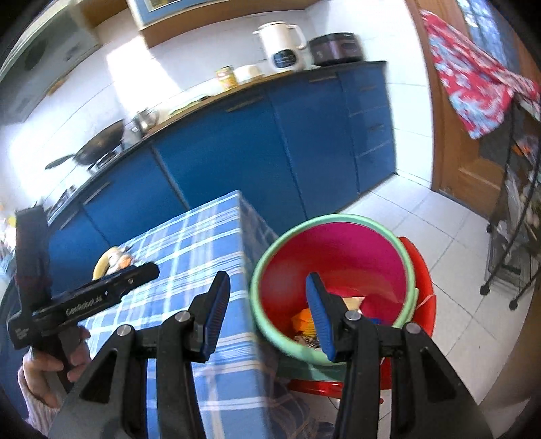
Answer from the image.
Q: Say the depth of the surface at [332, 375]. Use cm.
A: About 34.6 cm.
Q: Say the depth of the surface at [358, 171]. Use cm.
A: About 106.3 cm.
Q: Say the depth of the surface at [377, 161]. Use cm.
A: About 109.1 cm.
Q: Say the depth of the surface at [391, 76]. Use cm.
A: About 80.0 cm.
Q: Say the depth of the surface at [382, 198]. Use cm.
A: About 111.5 cm.
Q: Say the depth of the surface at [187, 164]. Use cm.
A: About 69.4 cm.
